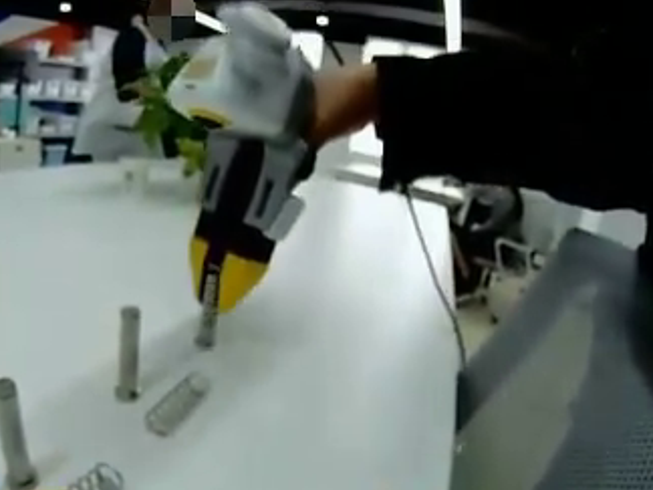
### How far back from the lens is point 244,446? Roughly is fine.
Approx. 21 cm

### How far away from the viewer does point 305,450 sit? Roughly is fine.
Approx. 22 cm

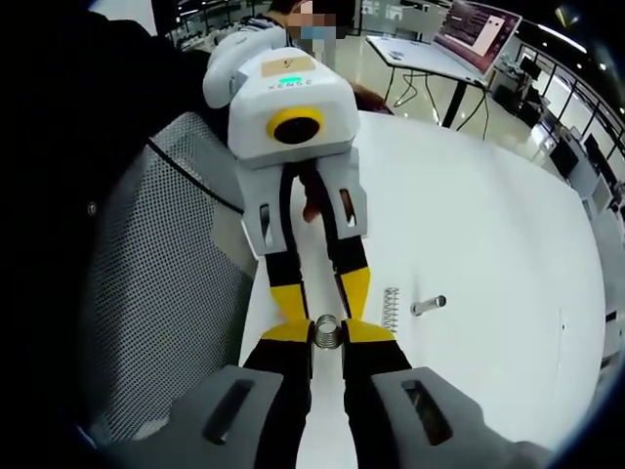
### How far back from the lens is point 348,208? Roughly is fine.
Approx. 14 cm

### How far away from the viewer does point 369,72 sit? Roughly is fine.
Approx. 190 cm

